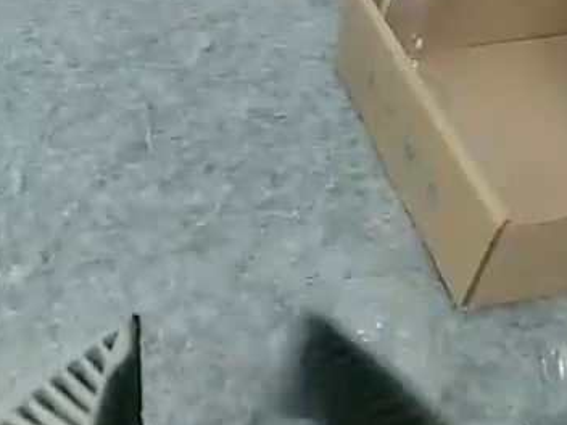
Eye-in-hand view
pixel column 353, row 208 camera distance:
30.1cm
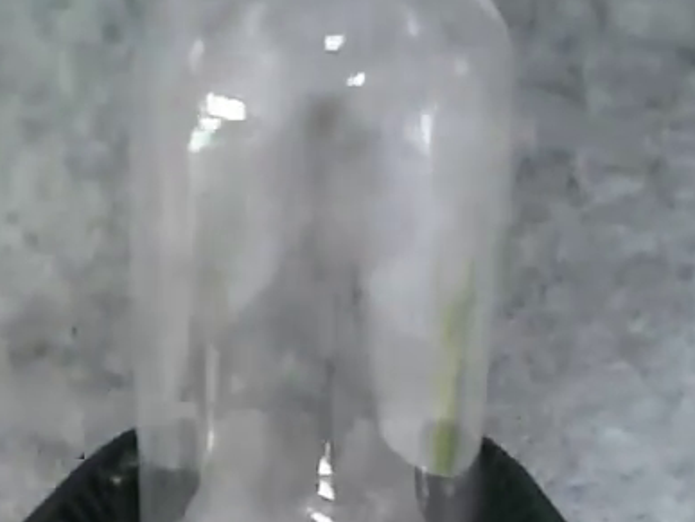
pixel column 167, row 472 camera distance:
11.5cm
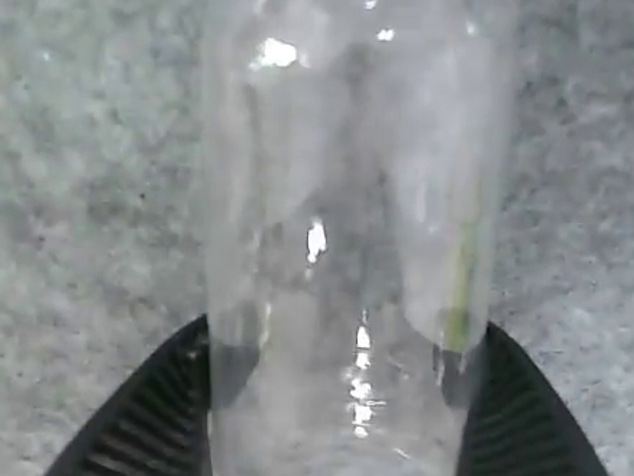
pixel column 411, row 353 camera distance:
11.8cm
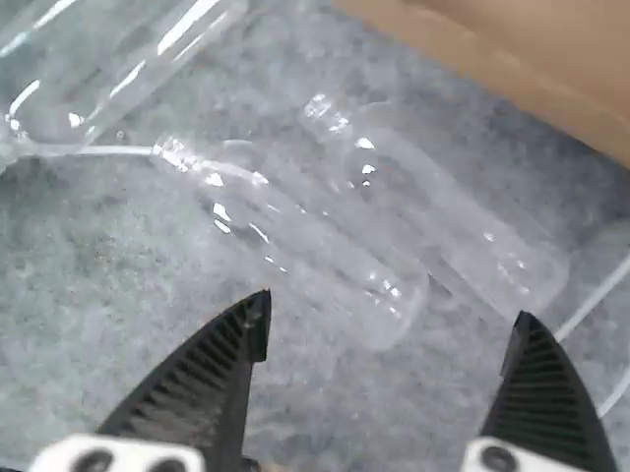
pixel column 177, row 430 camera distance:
8.3cm
